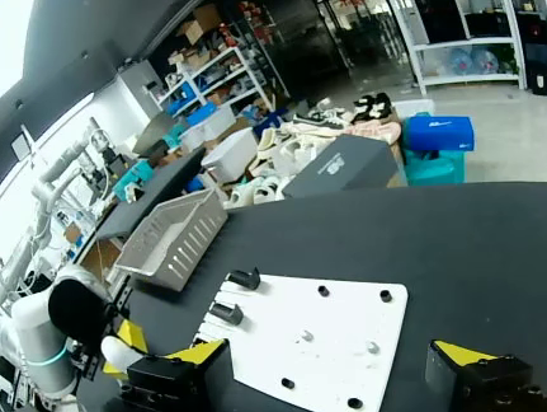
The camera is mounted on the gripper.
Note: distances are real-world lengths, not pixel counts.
Prompt: How far from the spot at pixel (168, 200) is the spot at pixel (382, 398)?
Response: about 145.0 centimetres

Prompt: Estimate how far from the lens the spot at pixel (470, 234) is.
Response: about 26.1 centimetres

Prompt: The spot at pixel (428, 159): how much farther than the spot at pixel (314, 277)?
Response: about 77.4 centimetres

Prompt: Check whether the distance from the camera to the spot at pixel (170, 126) exceeds 600 centimetres. True or false?
Response: false

